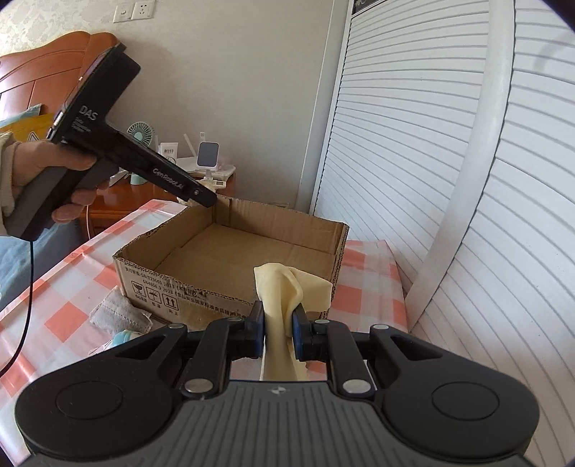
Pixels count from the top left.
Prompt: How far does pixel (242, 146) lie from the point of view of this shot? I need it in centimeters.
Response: 99.7 cm

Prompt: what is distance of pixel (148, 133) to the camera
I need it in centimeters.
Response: 74.8 cm

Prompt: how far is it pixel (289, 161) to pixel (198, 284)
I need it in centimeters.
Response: 81.8 cm

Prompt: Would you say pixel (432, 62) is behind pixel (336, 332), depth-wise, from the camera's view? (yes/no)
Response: yes

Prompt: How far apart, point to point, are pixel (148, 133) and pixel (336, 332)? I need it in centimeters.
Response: 89.1 cm

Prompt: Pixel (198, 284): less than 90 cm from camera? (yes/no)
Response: yes

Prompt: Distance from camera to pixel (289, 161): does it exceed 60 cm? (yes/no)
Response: yes

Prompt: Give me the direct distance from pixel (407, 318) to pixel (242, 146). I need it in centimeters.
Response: 86.4 cm

